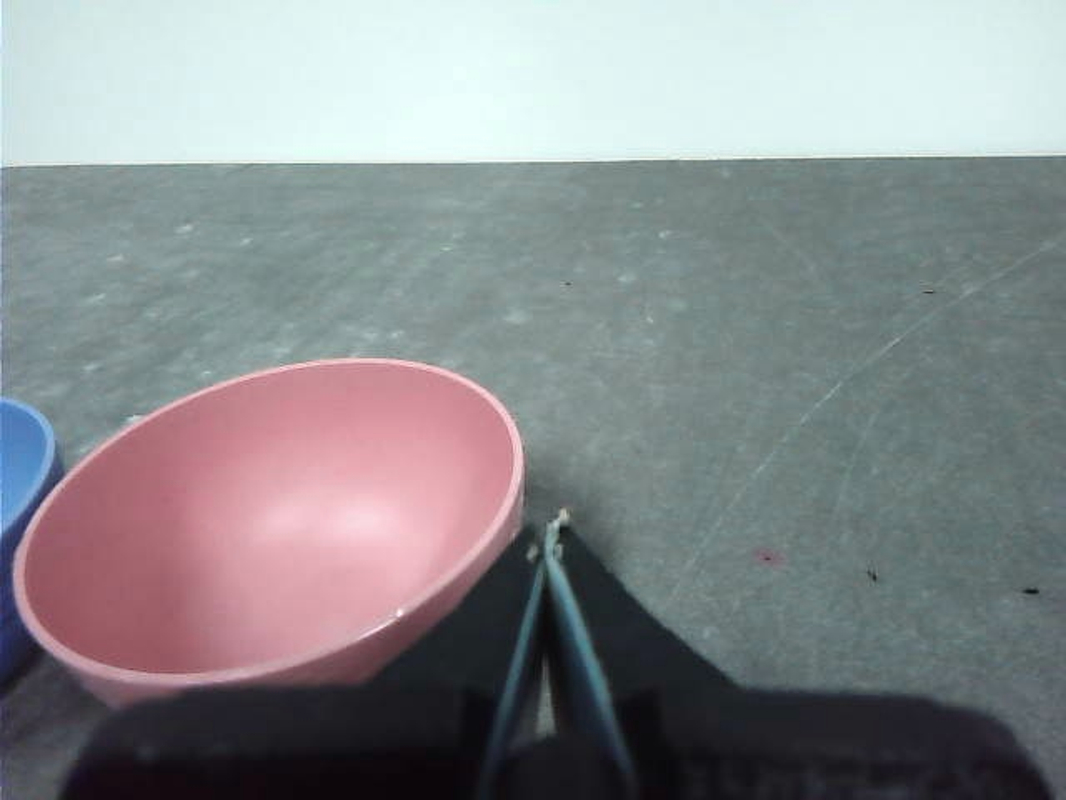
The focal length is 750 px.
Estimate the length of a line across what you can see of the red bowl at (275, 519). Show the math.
Real size ≈ 14.5 cm
Opposite edges: (17, 551), (523, 503)
Apparent size = √((523 - 17)² + (551 - 503)²) = 508 px
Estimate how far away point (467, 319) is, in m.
0.48
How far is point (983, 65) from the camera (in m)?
0.65
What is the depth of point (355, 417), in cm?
30.6
